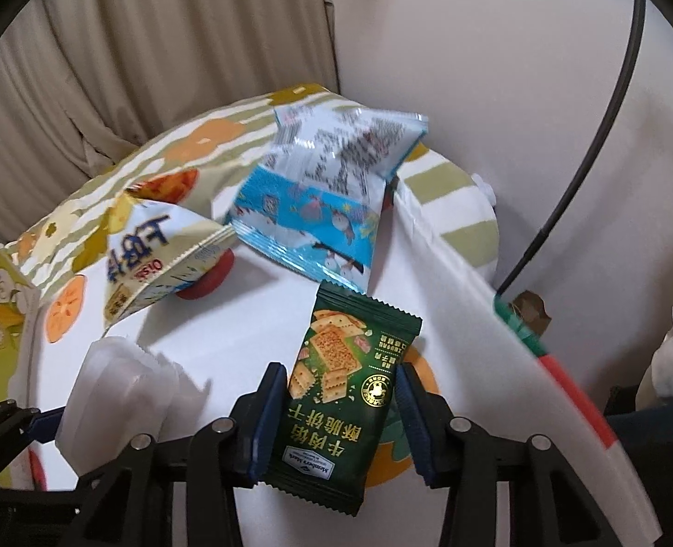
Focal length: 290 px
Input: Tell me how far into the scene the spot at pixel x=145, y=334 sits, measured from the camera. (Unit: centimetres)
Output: The camera is 16.8 centimetres from the spot at pixel x=145, y=334.
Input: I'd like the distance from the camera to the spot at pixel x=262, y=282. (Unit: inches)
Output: 7.3 inches from the camera.
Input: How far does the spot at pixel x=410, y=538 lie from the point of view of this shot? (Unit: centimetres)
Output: I'd estimate 8.9 centimetres.
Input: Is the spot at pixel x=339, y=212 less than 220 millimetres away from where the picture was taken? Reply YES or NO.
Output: YES
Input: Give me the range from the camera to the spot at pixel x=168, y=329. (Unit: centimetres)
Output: The camera is 17.1 centimetres from the spot at pixel x=168, y=329.
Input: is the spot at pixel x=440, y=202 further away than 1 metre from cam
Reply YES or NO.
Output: NO
